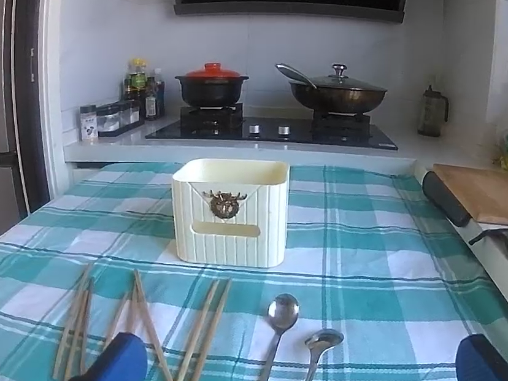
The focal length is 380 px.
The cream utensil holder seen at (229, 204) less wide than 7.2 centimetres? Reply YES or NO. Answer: NO
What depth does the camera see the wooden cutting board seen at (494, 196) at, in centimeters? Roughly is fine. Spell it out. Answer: sixty-five centimetres
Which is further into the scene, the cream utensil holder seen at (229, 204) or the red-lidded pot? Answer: the red-lidded pot
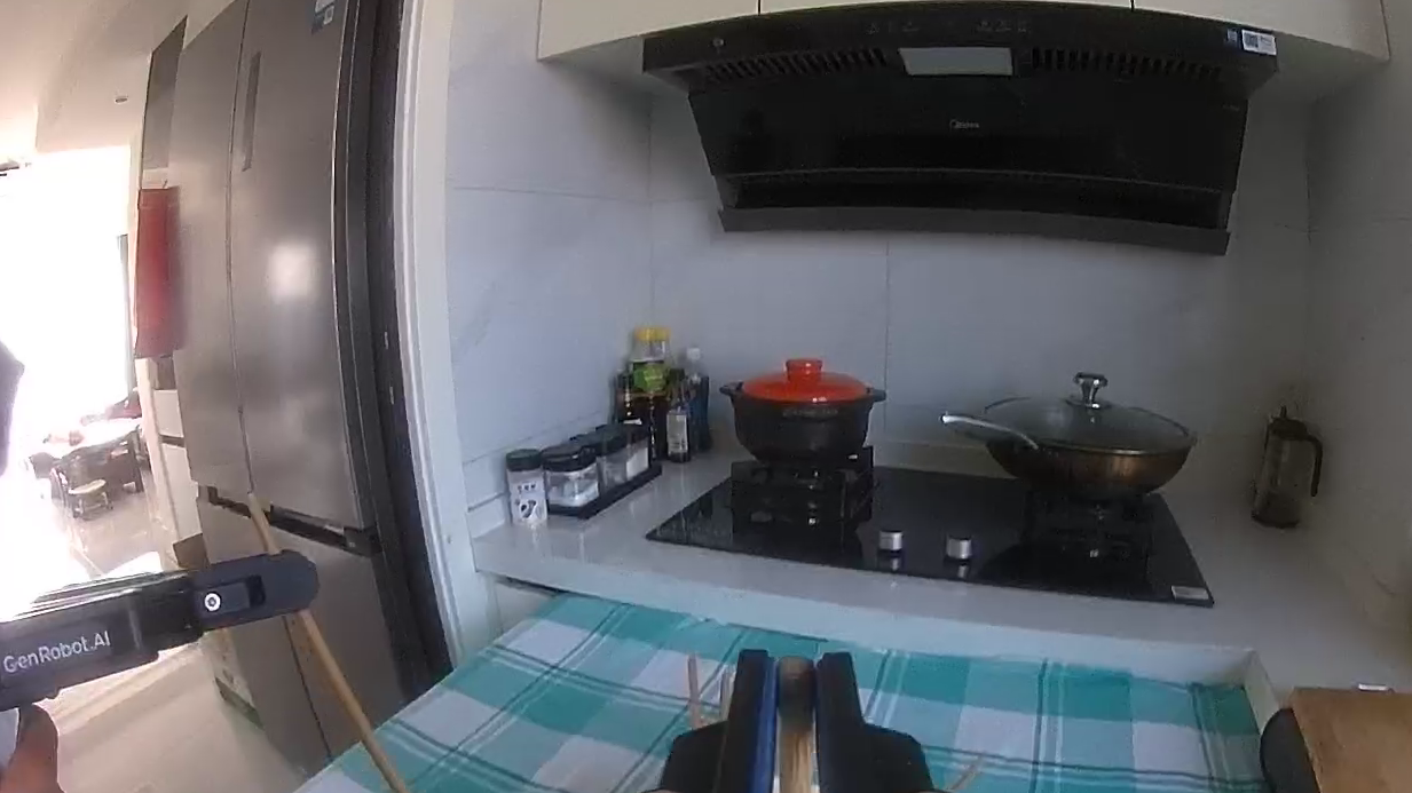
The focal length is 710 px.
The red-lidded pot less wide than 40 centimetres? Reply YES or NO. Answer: YES
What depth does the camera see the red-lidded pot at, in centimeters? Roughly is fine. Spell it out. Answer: ninety-nine centimetres
